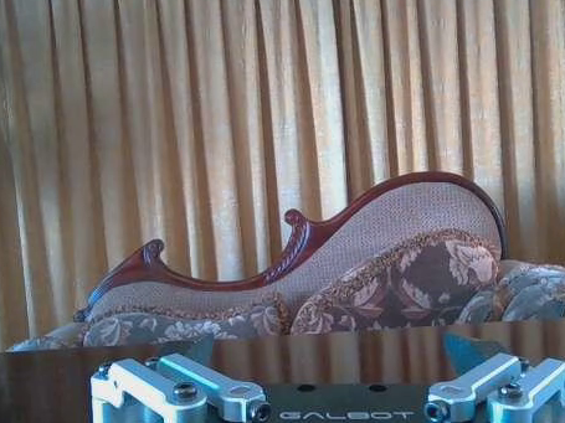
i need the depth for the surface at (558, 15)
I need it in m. 2.34 m
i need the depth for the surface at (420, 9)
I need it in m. 2.41 m
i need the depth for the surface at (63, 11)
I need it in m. 2.50 m
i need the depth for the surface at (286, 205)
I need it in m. 2.43 m
